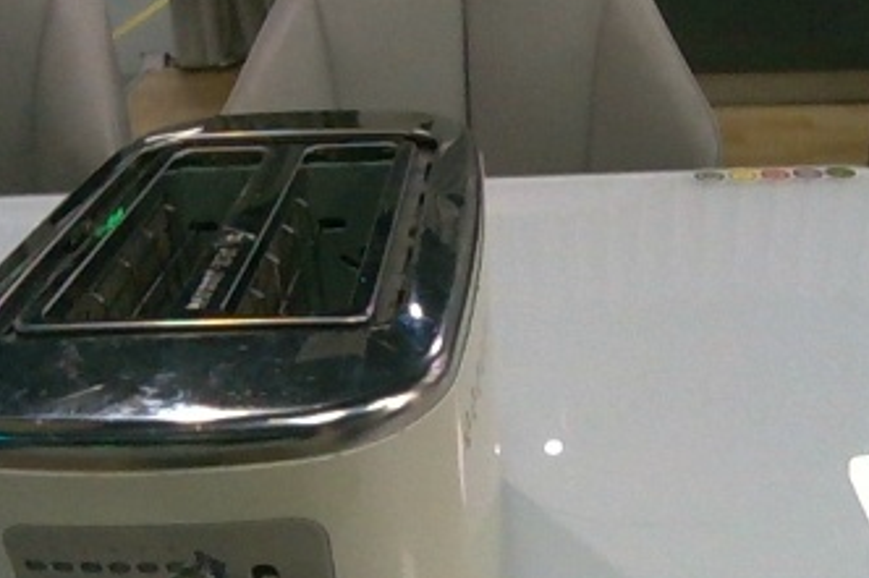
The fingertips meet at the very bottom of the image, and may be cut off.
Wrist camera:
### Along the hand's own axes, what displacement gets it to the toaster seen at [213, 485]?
Left: 8.4 cm, down: 8.6 cm, forward: 12.2 cm.

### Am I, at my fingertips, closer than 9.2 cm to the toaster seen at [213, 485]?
No.

